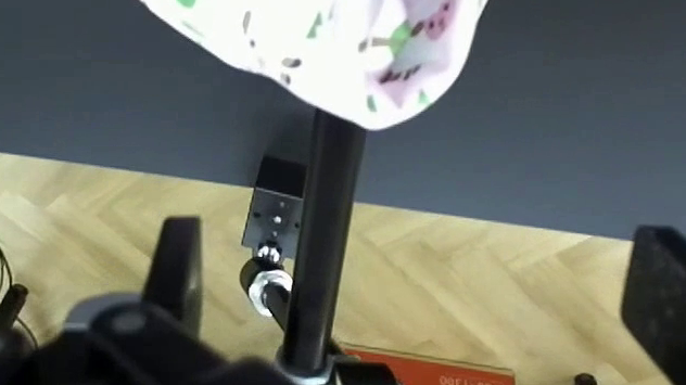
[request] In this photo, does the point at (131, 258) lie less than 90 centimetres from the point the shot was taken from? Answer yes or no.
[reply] no
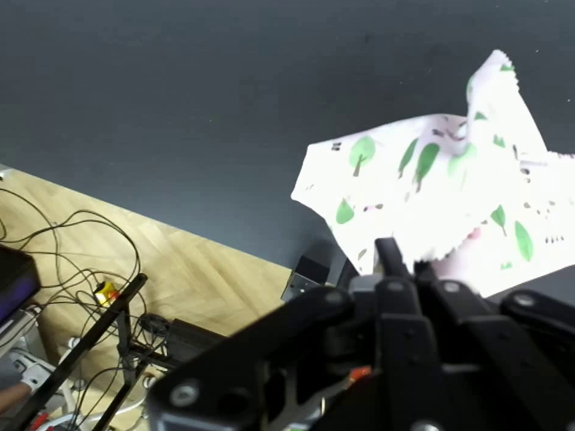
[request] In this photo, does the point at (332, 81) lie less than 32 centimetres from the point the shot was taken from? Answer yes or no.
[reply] no
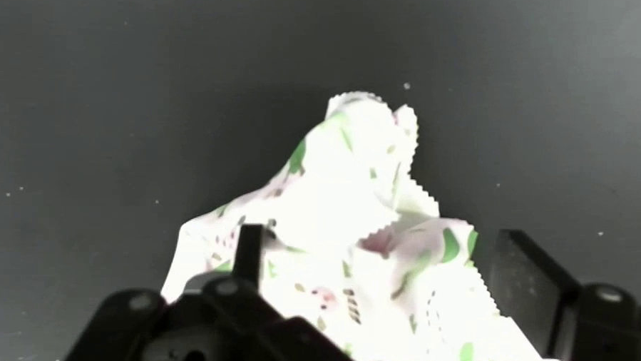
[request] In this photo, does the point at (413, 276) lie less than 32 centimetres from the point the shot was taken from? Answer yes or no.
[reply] yes
